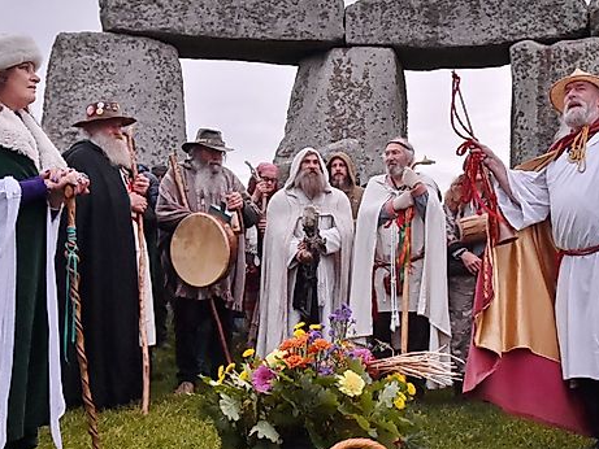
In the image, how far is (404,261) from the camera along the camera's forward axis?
5.38 meters

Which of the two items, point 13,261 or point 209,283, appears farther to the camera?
point 209,283

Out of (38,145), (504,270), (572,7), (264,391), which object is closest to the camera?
(264,391)

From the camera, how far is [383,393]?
296cm

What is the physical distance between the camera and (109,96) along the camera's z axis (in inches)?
284

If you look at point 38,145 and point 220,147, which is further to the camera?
point 220,147

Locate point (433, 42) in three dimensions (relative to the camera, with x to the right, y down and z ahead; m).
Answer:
(1.16, -1.59, 6.96)

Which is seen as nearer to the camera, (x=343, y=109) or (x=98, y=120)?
(x=98, y=120)

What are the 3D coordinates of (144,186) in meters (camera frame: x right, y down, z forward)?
(-1.06, -0.27, 5.79)

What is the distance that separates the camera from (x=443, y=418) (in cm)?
498

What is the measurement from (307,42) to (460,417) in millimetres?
3742

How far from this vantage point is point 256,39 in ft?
23.7

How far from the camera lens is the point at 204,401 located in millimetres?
3162

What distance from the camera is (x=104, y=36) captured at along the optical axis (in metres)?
7.31

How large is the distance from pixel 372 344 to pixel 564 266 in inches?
70.4

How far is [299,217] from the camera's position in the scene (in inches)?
222

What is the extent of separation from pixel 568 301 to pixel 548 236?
1.75 ft

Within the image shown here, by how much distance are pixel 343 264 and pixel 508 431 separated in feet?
5.44

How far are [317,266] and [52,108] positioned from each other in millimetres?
3122

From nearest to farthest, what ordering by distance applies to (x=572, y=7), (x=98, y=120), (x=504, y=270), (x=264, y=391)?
(x=264, y=391), (x=504, y=270), (x=98, y=120), (x=572, y=7)

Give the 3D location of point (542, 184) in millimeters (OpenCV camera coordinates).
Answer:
(1312, -216, 4252)

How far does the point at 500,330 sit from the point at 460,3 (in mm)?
3701

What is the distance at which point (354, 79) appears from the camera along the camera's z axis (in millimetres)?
7104
